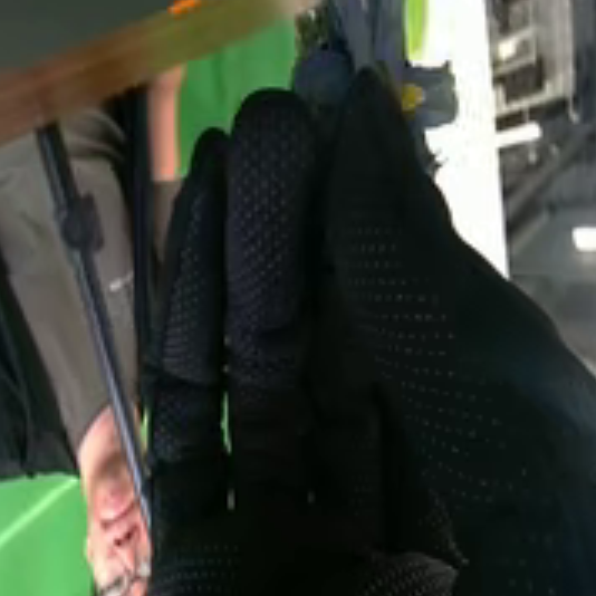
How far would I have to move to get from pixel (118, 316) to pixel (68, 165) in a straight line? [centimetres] 38.8 cm
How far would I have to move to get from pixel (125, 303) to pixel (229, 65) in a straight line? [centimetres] 72.3 cm
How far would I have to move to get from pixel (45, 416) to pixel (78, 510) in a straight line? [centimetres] 62.5 cm
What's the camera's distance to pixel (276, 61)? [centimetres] 140.3 cm
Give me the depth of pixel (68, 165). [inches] 14.1 in
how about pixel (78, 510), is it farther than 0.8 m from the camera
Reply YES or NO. YES
